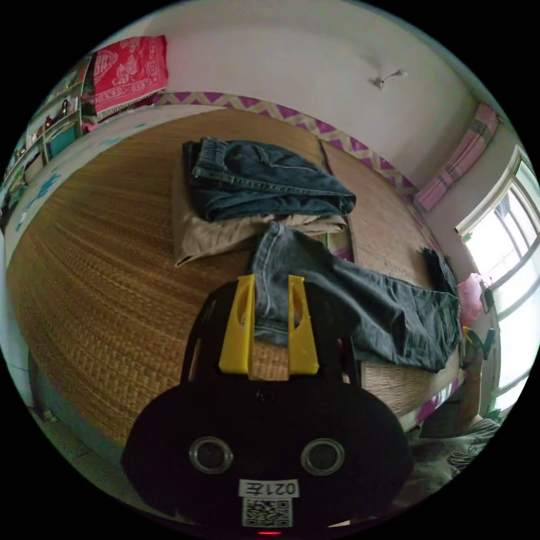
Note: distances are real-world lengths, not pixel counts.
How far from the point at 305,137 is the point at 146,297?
5.788ft

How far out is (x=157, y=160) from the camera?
1.365 feet

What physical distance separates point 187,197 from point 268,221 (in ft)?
0.640

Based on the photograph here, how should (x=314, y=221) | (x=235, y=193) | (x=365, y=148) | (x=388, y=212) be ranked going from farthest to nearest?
(x=365, y=148) > (x=388, y=212) > (x=314, y=221) > (x=235, y=193)

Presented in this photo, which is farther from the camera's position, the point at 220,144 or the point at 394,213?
the point at 394,213

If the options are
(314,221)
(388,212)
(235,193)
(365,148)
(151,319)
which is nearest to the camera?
(151,319)

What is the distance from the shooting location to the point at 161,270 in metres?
0.266

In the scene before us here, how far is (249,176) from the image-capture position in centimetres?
31.5

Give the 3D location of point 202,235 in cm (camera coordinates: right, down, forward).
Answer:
(-13.9, -7.7, 28.8)

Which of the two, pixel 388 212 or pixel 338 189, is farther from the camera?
pixel 388 212

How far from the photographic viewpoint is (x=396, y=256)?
0.657 metres

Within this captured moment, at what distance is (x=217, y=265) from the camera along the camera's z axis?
1.046 feet

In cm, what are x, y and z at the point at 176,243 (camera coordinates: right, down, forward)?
(-18.9, -6.0, 27.1)

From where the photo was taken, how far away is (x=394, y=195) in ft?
4.533

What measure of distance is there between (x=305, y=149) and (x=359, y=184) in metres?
0.487

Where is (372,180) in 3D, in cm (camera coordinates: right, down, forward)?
(99.0, -94.2, 124.1)

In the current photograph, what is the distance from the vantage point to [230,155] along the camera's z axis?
0.337m

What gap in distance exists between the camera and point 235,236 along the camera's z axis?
0.321 metres

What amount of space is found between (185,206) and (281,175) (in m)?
0.243

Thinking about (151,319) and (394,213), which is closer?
(151,319)

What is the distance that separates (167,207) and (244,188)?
8.41 inches

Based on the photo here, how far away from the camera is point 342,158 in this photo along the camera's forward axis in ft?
4.070

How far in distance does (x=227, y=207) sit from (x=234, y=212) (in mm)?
20
